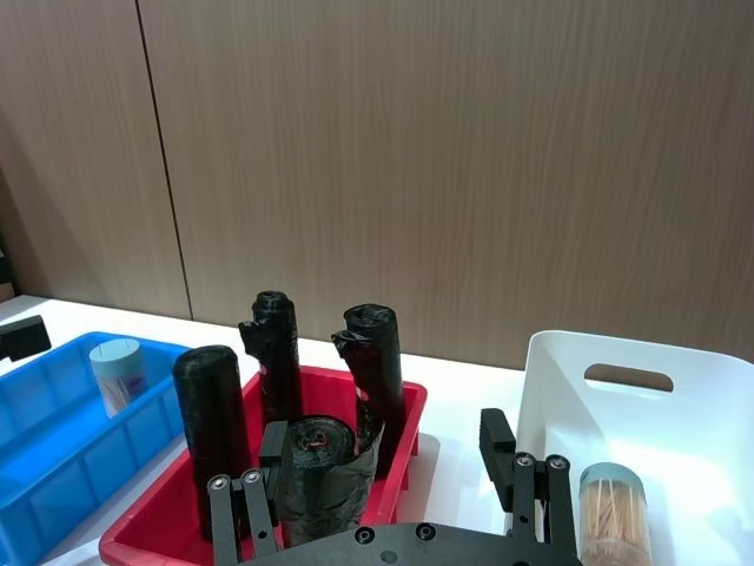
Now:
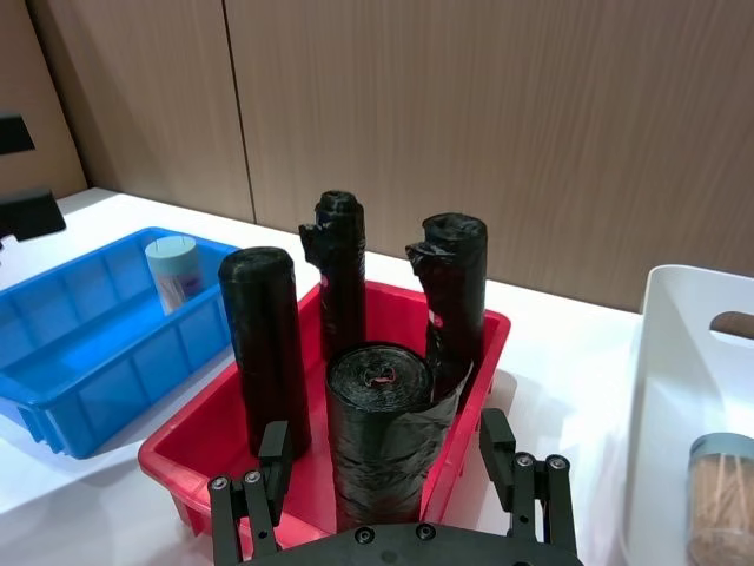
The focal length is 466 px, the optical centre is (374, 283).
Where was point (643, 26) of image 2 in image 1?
[502, 149]
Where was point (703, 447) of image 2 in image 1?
[588, 477]
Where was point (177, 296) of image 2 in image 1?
[121, 396]
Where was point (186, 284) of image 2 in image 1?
[130, 384]
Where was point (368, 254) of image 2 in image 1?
[300, 341]
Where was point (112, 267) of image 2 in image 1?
[52, 373]
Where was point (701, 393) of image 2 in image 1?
[588, 433]
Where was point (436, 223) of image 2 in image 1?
[354, 314]
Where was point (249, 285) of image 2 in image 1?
[200, 380]
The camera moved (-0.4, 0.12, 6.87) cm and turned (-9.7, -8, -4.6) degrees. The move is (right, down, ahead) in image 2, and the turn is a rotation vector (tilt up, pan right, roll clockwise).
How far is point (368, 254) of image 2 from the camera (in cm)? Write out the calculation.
Same point in image 1: (300, 341)
Lens distortion: small
With the camera's turn undone = (300, 341) rotated by (9.7, 8, 4.6) degrees = (365, 258)
Shift in y = 258 − 254 = 4 px, too small to triangulate
Estimated depth ≈ 64.6 cm
